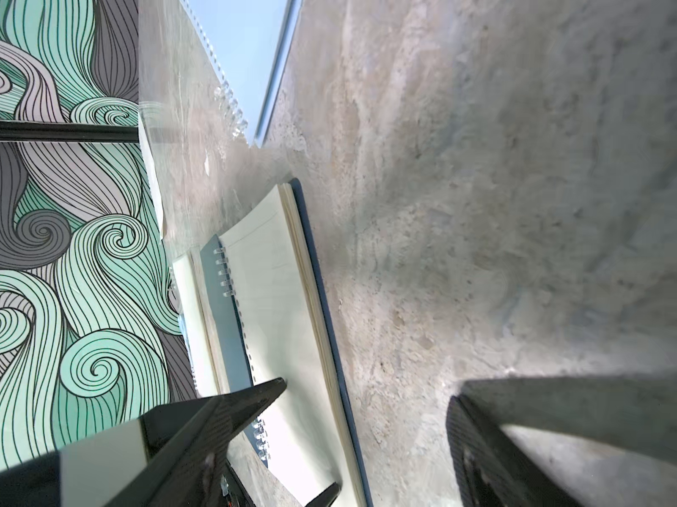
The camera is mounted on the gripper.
**Question:** What's the camera depth reading for pixel column 518, row 460? Answer in inches.
**Answer:** 2.7

**Question:** What's the camera depth reading for pixel column 390, row 20? Answer in inches.
**Answer:** 3.6

**Question:** What's the camera depth reading for pixel column 6, row 456? Answer in inches.
**Answer:** 22.2

**Question:** What's the camera depth reading for pixel column 310, row 107? Answer in inches.
**Answer:** 5.2

**Question:** What's the camera depth reading for pixel column 373, row 386? Answer in inches.
**Answer:** 5.1

**Question:** What's the camera depth reading for pixel column 654, row 440? Answer in inches.
**Answer:** 2.4

